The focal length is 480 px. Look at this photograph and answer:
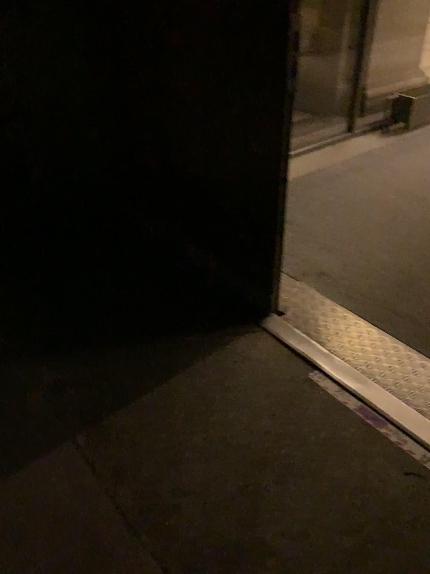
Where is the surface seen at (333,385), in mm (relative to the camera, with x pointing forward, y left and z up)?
(1653, -416, -364)

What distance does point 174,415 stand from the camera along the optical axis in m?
1.58

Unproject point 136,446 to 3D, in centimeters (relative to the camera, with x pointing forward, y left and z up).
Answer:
(148, 24, -51)

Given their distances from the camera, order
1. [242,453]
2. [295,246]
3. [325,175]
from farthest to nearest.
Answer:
[325,175] → [295,246] → [242,453]

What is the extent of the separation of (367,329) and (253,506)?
0.93m

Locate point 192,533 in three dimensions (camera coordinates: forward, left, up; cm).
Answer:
(126, 6, -67)

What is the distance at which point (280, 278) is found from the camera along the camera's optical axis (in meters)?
2.24

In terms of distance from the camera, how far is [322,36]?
4.28 metres

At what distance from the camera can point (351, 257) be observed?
2434 mm

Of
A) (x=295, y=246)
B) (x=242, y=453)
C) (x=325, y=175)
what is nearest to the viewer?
(x=242, y=453)

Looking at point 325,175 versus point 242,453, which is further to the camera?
point 325,175

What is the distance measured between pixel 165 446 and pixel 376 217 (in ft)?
6.26

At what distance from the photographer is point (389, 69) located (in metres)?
4.70

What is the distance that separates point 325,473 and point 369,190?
215cm

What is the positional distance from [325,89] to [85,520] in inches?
166

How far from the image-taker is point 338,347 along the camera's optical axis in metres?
1.84

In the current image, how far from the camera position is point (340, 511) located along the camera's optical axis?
1.29 meters

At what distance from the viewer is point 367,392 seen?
5.31ft

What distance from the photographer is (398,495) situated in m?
1.32

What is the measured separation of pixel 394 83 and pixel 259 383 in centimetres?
422

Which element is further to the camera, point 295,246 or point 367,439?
point 295,246

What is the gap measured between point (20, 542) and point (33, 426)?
378 mm
